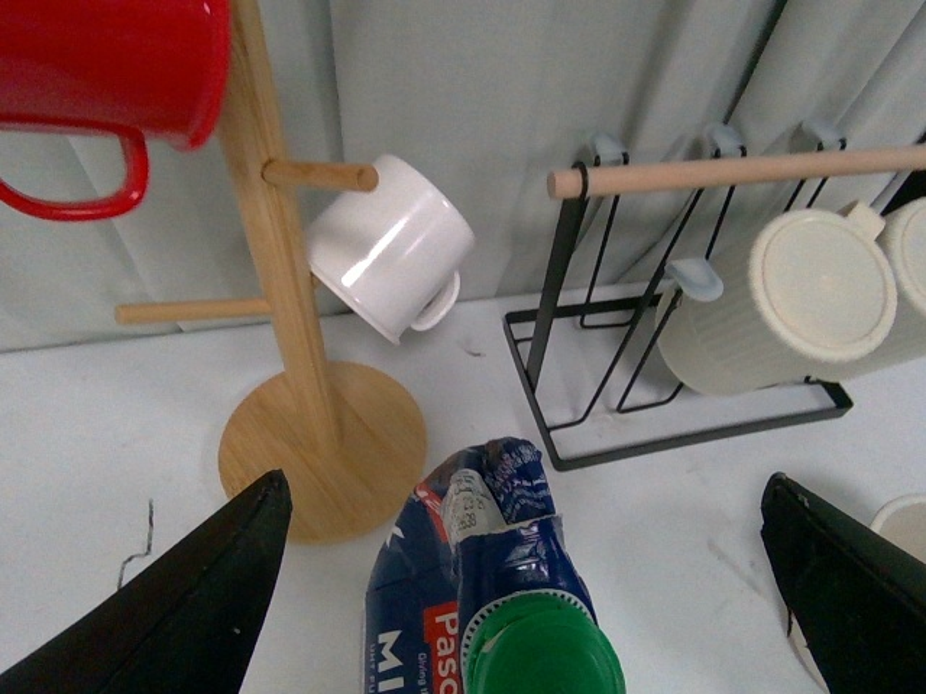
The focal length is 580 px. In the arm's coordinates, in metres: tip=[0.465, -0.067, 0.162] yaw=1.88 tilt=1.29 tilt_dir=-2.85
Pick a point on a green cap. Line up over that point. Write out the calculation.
Green cap: pixel (538, 644)
Where the gripper would land: (493, 550)
Gap right in the image ≈ 0.008 m
Gap up in the image ≈ -0.019 m
Image right, in the arm's axes = (cos(yaw), sin(yaw)) = (cos(1.88), sin(1.88)) = (-0.304, 0.953)
Image up, in the arm's axes = (-sin(yaw), cos(yaw)) = (-0.953, -0.304)
Move = gap right × image right + gap up × image up = 0.008 × (-0.304, 0.953) + (-0.019) × (-0.953, -0.304) = (0.016, 0.013) m
Goal = tip + move = (0.465, -0.067) + (0.016, 0.013) = (0.481, -0.054) m
Distance to move = √(0.016² + 0.013²) = 0.021 m
Lined up already (within 0.02 m)? 0.021 ≥ 0.02, so no
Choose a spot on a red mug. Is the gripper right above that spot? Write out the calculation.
Red mug: pixel (133, 71)
Where the gripper would land: (493, 550)
Gap right in the image ≈ -0.091 m
Gap up in the image ≈ 0.088 m
Image right, in the arm's axes = (cos(yaw), sin(yaw)) = (cos(1.88), sin(1.88)) = (-0.304, 0.953)
Image up, in the arm's axes = (-sin(yaw), cos(yaw)) = (-0.953, -0.304)
Move = gap right × image right + gap up × image up = -0.091 × (-0.304, 0.953) + 0.088 × (-0.953, -0.304) = (-0.056, -0.113) m
Goal = tip + move = (0.465, -0.067) + (-0.056, -0.113) = (0.409, -0.180) m
Distance to move = √((-0.056)² + (-0.113)²) = 0.126 m
Lined up (within 0.02 m)? 0.126 ≥ 0.02, so no
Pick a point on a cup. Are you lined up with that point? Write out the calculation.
Cup: pixel (387, 249)
Where the gripper would land: (493, 550)
Gap right in the image ≈ -0.039 m
Gap up in the image ≈ 0.158 m
Image right, in the arm's axes = (cos(yaw), sin(yaw)) = (cos(1.88), sin(1.88)) = (-0.304, 0.953)
Image up, in the arm's axes = (-sin(yaw), cos(yaw)) = (-0.953, -0.304)
Move = gap right × image right + gap up × image up = -0.039 × (-0.304, 0.953) + 0.158 × (-0.953, -0.304) = (-0.139, -0.085) m
Goal = tip + move = (0.465, -0.067) + (-0.139, -0.085) = (0.326, -0.152) m
Distance to move = √((-0.139)² + (-0.085)²) = 0.163 m
Lined up (within 0.02 m)? 0.163 ≥ 0.02, so no
